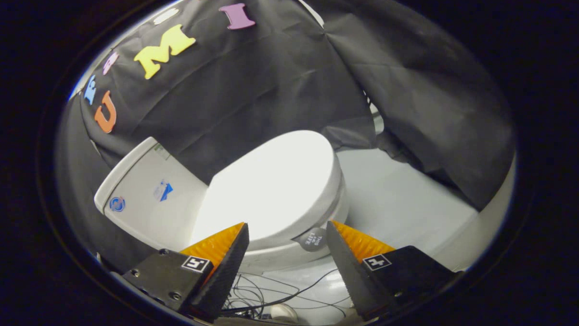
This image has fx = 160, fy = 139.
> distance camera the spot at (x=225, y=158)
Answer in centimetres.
109.1 centimetres.
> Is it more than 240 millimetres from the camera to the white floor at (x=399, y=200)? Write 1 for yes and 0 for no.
1
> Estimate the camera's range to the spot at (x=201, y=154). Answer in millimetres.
1000 millimetres.
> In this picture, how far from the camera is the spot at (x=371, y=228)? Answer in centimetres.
48.1 centimetres.
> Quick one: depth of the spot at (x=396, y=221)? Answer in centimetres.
44.7 centimetres.
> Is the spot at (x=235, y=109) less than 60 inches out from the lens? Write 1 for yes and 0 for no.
1
